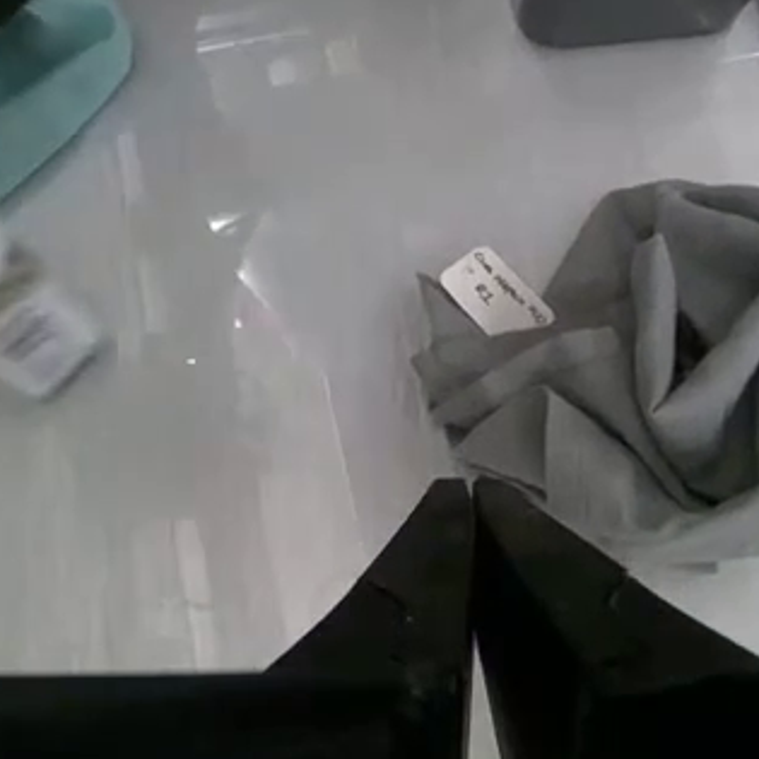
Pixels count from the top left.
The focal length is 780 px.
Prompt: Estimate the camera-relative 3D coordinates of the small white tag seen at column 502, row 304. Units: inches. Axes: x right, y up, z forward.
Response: (1.8, 1.3, 14.3)

